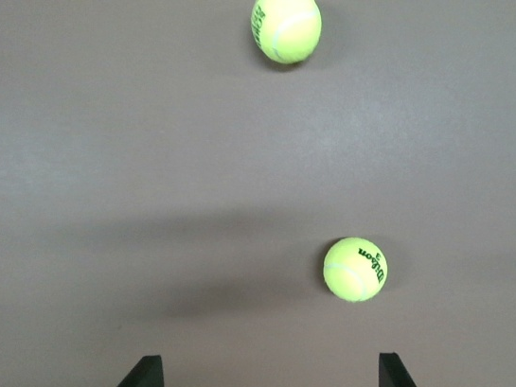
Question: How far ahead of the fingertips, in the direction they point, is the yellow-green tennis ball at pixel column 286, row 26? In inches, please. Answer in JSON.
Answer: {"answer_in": 7.6}

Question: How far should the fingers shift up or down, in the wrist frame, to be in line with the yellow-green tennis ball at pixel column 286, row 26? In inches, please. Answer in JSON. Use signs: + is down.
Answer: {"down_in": -8.8}

